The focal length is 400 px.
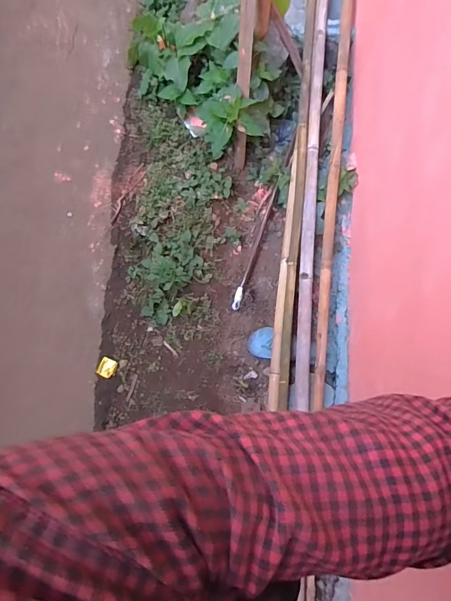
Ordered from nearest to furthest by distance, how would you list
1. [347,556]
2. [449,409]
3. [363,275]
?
[347,556] < [449,409] < [363,275]

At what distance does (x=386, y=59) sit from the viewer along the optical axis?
1.225 metres

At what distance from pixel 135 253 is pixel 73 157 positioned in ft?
1.609

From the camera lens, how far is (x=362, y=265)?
50.67 inches

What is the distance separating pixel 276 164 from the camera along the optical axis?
151.2 centimetres

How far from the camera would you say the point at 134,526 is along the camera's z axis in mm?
142

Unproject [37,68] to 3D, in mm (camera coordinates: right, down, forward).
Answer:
(-797, -986, 1695)

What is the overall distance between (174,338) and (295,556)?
1.260 meters

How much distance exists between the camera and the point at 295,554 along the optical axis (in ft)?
0.568

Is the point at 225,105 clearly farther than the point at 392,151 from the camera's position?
Yes

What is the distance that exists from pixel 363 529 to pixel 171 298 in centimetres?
128.2

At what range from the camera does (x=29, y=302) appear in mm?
1463

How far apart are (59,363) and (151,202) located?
686 mm

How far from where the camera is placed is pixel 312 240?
138.3 centimetres

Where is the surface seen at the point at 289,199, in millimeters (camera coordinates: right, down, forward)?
(234, -369, 1463)

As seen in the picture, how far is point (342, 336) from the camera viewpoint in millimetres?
1370

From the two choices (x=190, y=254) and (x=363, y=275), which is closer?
(x=363, y=275)

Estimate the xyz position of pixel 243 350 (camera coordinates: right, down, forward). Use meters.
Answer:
(0.063, 0.175, 1.400)

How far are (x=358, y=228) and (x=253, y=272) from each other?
15.83 inches

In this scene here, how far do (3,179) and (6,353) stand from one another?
682 millimetres

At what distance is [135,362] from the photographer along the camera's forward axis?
140.7cm

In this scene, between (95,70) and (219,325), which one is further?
(95,70)

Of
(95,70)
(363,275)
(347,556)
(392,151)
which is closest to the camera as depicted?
(347,556)
